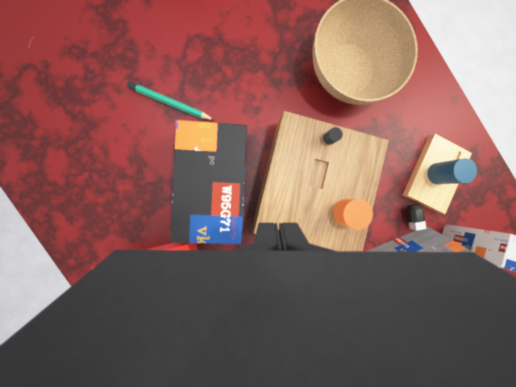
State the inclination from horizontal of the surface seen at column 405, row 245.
66°.

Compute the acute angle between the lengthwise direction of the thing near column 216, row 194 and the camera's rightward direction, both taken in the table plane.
87°.

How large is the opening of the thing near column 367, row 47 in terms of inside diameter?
11.9 cm.

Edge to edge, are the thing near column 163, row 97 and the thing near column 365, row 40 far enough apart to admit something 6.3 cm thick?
Yes.

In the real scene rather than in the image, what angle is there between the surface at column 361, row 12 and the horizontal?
66°.

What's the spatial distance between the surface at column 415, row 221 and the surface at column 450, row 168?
7.5 cm.

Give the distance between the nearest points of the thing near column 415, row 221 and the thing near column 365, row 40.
14.4 cm.

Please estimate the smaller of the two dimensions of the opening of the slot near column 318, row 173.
1.7 cm.

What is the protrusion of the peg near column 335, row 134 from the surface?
1.6 cm.

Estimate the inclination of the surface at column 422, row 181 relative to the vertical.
90°.

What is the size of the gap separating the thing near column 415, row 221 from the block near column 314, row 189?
7.1 cm.

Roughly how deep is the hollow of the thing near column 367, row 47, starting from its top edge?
4.1 cm.

